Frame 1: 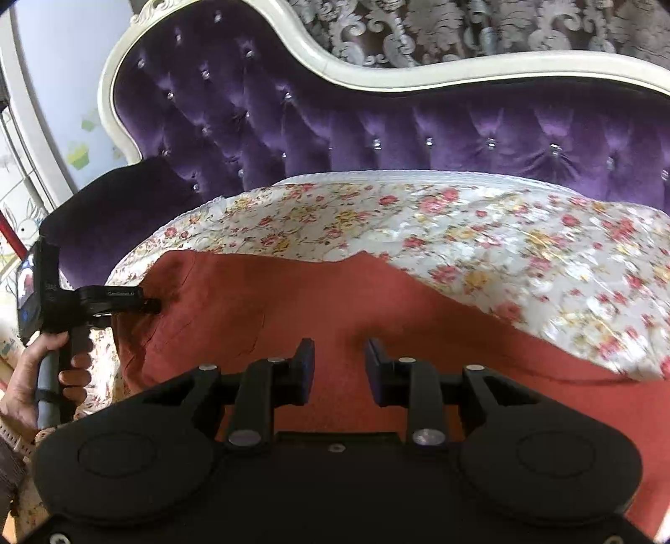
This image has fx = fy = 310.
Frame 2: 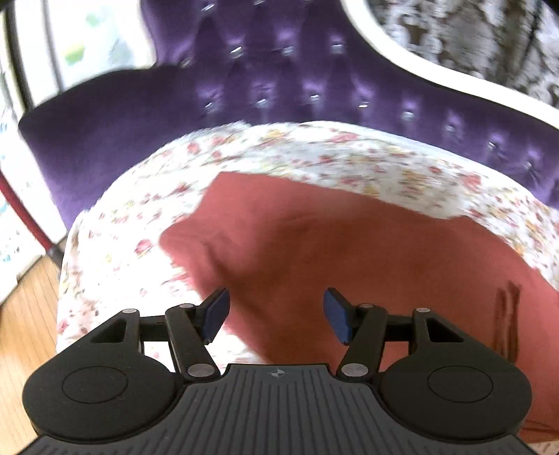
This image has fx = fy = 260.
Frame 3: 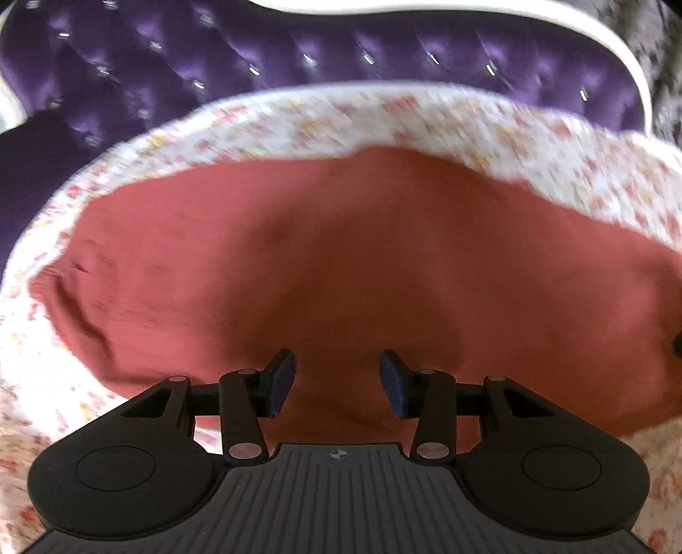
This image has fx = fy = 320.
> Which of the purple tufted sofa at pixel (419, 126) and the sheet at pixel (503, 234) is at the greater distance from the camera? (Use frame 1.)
purple tufted sofa
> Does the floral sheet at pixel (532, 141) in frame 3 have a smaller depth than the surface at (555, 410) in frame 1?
no
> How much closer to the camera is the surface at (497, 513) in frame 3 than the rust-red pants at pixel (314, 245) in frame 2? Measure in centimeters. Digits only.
21.2
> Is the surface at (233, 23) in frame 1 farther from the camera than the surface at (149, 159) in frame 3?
yes
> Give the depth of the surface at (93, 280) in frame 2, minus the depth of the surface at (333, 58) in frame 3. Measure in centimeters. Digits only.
-16.3
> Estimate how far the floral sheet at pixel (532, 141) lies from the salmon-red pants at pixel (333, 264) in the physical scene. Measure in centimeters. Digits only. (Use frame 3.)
30.8
